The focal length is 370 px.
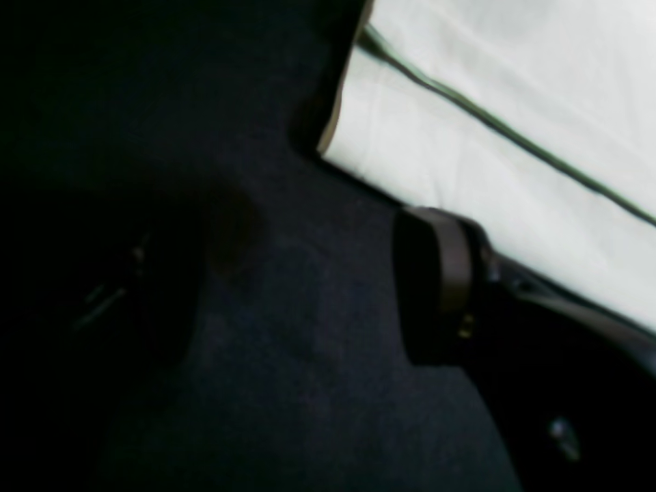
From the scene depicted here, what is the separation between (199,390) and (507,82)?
0.210 metres

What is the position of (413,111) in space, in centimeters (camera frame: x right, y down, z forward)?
(4.0, -6.3, 17.9)

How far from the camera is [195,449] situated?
0.124 meters

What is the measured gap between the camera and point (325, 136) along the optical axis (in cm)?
15.9

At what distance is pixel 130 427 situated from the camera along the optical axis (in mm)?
119

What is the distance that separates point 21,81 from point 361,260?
0.142 meters

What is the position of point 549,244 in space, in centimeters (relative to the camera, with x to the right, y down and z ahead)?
(11.1, 0.0, 19.3)

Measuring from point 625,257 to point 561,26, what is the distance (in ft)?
0.455

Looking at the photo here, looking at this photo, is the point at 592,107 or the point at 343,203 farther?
the point at 592,107

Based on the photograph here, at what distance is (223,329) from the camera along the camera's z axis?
13.3 centimetres

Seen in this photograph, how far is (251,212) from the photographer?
14.4 centimetres

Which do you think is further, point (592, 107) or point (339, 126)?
point (592, 107)

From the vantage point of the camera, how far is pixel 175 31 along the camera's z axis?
0.483 ft

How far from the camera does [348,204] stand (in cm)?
15.8

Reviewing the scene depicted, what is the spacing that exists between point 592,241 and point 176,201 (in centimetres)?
20.8

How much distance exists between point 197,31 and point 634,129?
0.830 feet

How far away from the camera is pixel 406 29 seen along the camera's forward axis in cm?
18.6

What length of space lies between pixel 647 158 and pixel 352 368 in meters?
0.224

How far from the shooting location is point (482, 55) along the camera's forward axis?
0.200 meters

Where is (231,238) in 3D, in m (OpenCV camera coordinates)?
(-0.037, -0.003, 0.140)
